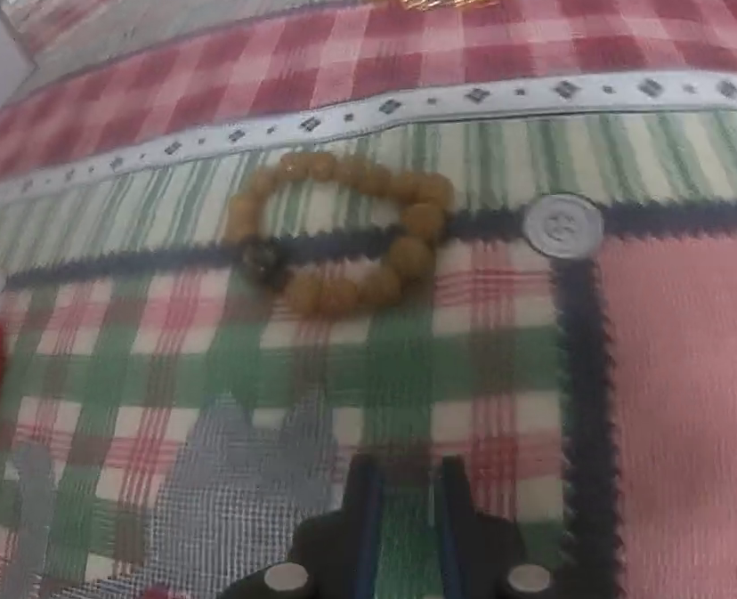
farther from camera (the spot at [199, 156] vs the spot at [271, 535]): the spot at [199, 156]
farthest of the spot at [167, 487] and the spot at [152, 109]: the spot at [152, 109]
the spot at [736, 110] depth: 16 centimetres
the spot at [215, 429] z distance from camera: 14 centimetres
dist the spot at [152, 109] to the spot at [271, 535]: 21 centimetres
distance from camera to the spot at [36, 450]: 16 centimetres
